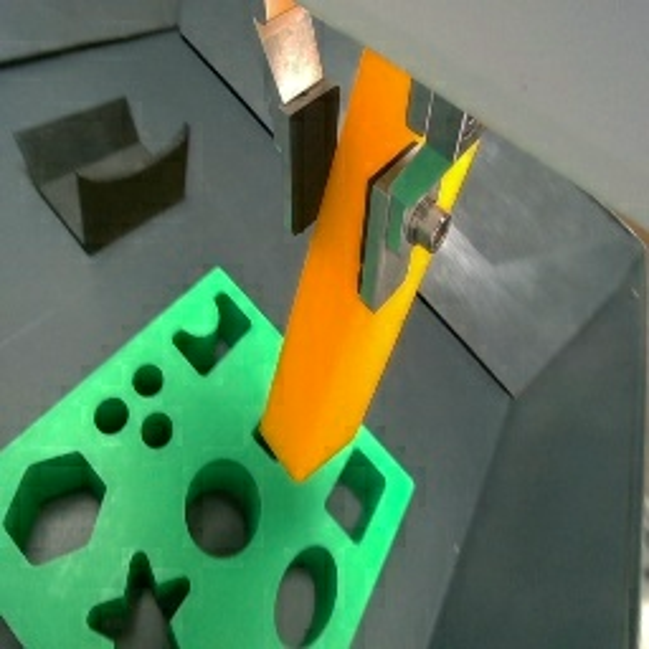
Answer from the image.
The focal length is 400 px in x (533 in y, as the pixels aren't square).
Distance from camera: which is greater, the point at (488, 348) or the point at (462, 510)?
the point at (488, 348)
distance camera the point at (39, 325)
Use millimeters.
around 339 millimeters
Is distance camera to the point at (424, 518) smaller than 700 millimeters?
yes
